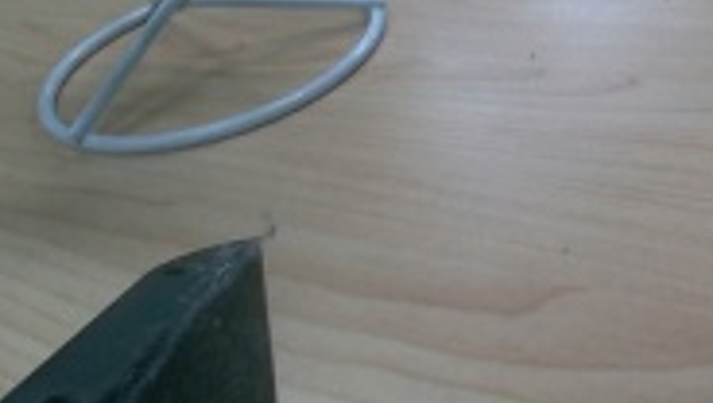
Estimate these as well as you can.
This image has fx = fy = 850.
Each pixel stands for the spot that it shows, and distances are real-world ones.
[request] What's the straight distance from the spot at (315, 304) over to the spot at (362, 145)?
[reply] 2.8in
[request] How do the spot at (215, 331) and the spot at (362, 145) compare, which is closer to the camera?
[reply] the spot at (215, 331)
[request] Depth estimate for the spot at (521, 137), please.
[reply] 10.1in
